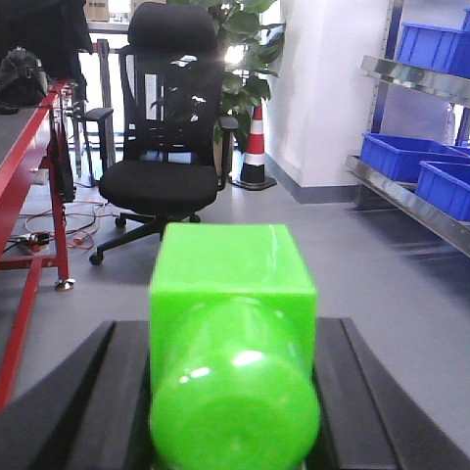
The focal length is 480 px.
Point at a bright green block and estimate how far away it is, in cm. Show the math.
Location: (232, 284)
Endpoints: (150, 346), (314, 346)
Size in the image = 314 − 150 = 164 px
True size ≈ 3.1 cm
Distance from the camera = focal length × true size ÷ size in the image = 480 × 3.1 ÷ 164 = 9.1 cm
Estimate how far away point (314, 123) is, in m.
2.667
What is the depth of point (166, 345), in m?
0.088
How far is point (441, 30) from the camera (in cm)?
187.9
